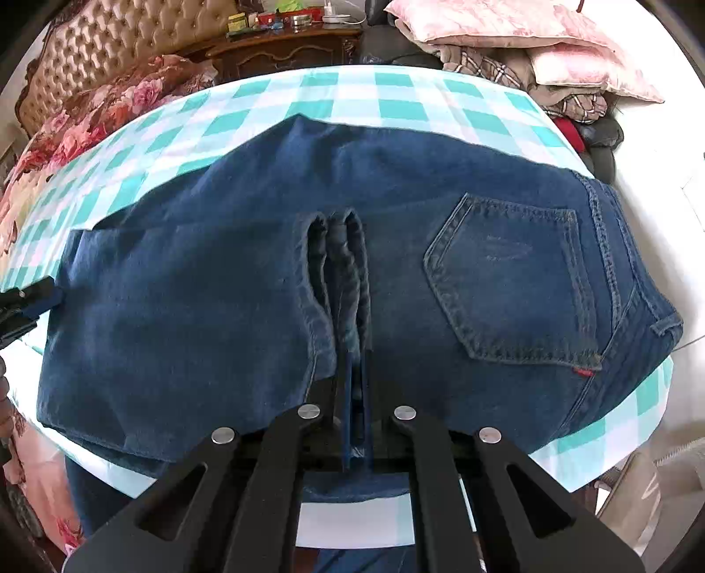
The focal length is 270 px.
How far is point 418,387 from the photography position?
0.422 ft

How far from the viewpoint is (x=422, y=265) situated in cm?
15.8

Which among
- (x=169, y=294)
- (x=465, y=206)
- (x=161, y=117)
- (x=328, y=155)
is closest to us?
(x=169, y=294)

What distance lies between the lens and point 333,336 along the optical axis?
0.434ft

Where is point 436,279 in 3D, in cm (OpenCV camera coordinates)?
(4.9, -0.8, 15.4)

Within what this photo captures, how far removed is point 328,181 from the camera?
195 millimetres

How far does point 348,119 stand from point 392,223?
0.586 feet

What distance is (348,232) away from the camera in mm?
162

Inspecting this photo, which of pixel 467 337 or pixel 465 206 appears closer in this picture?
pixel 467 337

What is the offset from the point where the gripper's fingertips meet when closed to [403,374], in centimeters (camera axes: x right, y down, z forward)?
(2.4, 0.5, 0.2)

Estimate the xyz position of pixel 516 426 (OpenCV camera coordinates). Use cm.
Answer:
(9.1, 7.5, 11.8)

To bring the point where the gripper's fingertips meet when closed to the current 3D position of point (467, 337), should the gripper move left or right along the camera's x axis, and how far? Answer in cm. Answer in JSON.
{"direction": "right", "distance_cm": 6.2}

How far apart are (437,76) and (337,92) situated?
194mm

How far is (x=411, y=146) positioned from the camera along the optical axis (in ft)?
0.647

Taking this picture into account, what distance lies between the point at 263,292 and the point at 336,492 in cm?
11.3

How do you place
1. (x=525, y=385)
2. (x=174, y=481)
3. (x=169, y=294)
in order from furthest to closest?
(x=169, y=294)
(x=525, y=385)
(x=174, y=481)

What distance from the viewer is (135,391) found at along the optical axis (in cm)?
11.7

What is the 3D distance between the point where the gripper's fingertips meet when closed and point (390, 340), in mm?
24

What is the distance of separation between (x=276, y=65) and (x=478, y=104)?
0.847m

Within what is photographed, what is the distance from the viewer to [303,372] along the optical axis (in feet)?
0.412

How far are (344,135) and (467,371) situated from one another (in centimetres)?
20.7

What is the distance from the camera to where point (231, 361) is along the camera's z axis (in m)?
0.132

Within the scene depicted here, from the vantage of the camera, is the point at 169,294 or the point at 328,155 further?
the point at 328,155

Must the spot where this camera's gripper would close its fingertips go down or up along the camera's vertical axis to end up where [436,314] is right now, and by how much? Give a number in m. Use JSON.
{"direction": "up", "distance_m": 0.025}

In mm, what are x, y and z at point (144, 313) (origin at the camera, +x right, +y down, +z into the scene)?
(-140, 14, 141)

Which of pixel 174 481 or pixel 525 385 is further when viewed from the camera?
pixel 525 385

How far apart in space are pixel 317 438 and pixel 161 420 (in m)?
0.111
